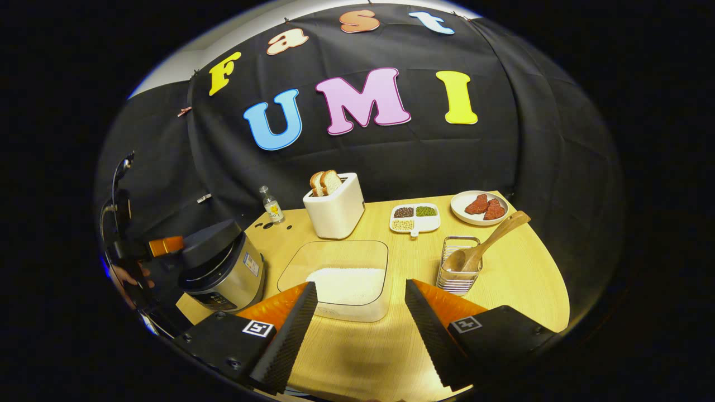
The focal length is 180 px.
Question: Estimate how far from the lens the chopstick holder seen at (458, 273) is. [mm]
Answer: 254 millimetres

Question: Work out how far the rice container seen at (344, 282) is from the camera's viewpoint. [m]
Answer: 0.373 metres

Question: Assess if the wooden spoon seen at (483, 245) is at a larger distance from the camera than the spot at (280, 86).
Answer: no

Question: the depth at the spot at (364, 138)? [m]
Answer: 0.690 metres

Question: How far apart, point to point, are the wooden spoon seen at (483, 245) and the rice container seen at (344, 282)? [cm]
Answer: 30.0 centimetres

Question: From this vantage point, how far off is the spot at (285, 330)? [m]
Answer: 0.068 metres

